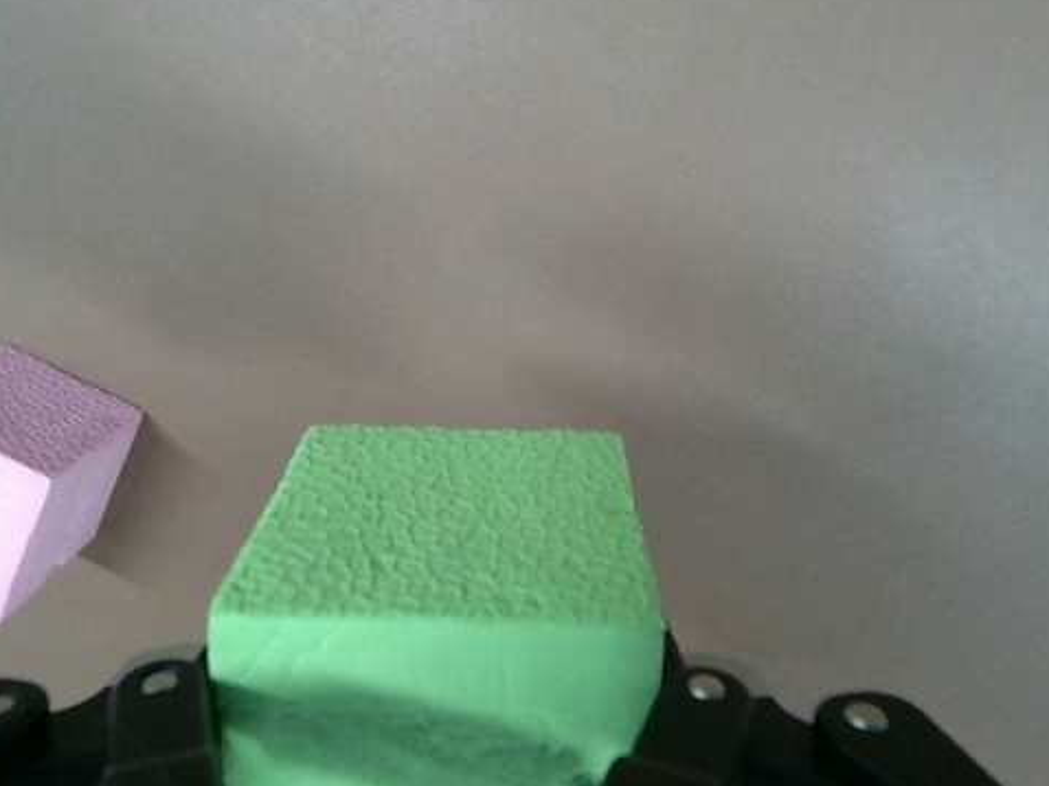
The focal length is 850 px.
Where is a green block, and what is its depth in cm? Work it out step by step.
Pixel: (437, 620)
Opposite edges: (209, 626), (663, 626)
Apparent span = 663 − 209 = 454 px
Actual span ≈ 6.3 cm
Distance from the camera = focal length × actual span / apparent span = 850 × 6.3 / 454 = 11.8 cm
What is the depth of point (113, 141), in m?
0.301
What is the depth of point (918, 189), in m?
0.282
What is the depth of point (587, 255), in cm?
29.7
